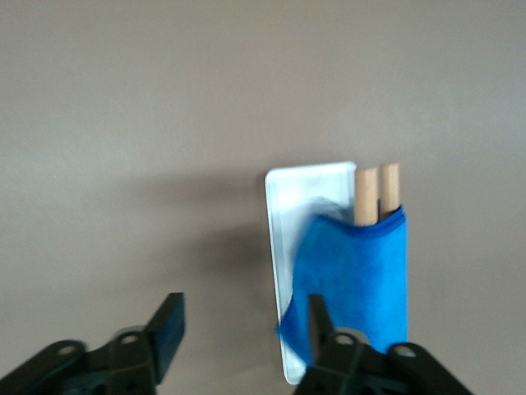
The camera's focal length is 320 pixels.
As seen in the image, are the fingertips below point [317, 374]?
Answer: No.
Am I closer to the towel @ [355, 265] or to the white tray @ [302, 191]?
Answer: The hand is nearer to either the towel @ [355, 265] or the white tray @ [302, 191], and that one is the towel.
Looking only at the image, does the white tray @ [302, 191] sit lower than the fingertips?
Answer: No.
